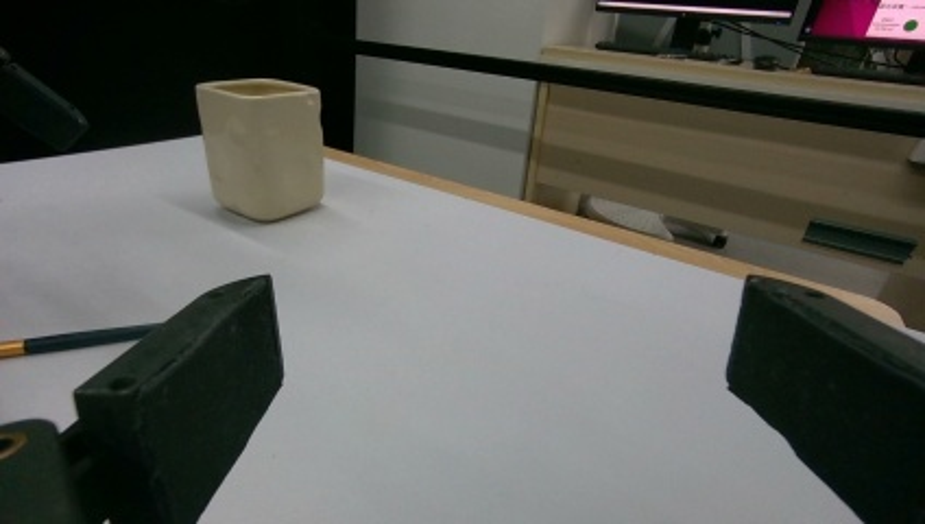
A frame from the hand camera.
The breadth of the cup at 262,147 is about 10 cm.
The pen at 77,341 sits 25 cm from the camera.
